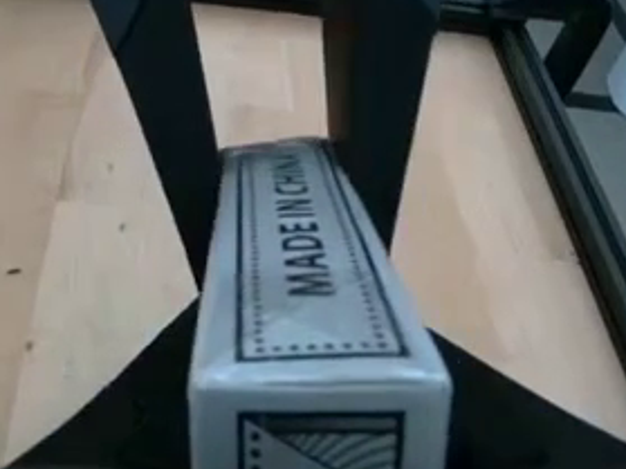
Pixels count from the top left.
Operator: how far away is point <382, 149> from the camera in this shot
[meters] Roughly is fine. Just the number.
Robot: 0.10
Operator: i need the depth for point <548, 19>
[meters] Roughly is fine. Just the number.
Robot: 0.58
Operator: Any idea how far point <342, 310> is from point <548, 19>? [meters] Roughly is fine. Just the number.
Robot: 0.57
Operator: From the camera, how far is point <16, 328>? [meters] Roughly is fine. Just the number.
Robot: 0.33
